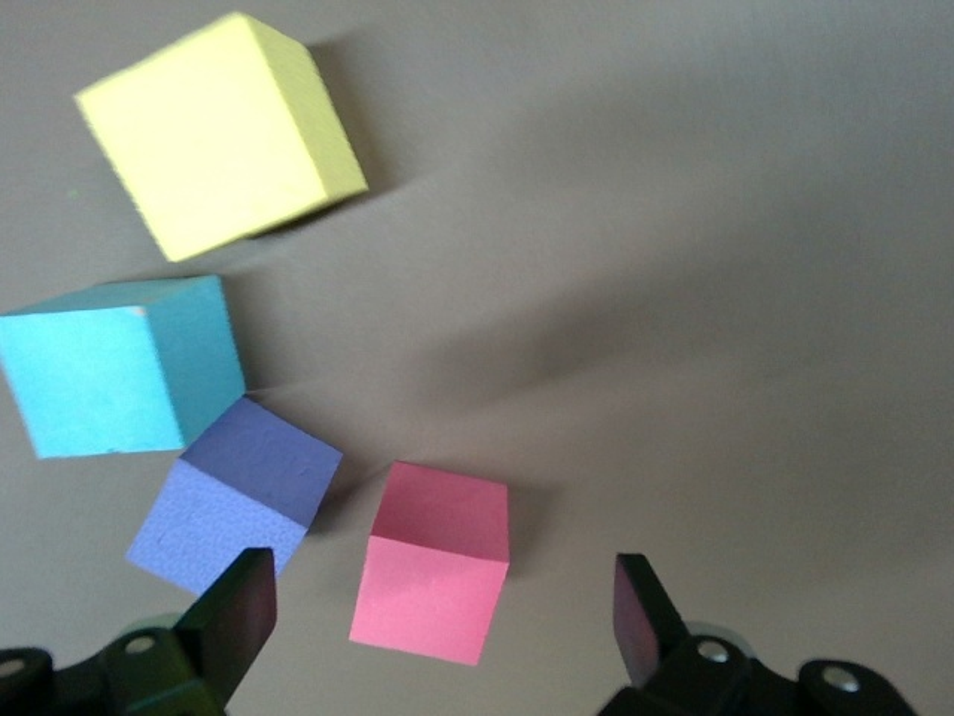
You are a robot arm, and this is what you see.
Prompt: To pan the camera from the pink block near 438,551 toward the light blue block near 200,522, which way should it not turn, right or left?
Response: Right

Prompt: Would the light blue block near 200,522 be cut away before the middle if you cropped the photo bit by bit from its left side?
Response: Yes

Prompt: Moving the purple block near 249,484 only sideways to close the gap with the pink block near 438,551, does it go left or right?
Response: Right

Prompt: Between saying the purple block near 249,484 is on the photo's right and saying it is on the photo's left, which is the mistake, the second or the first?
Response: The first

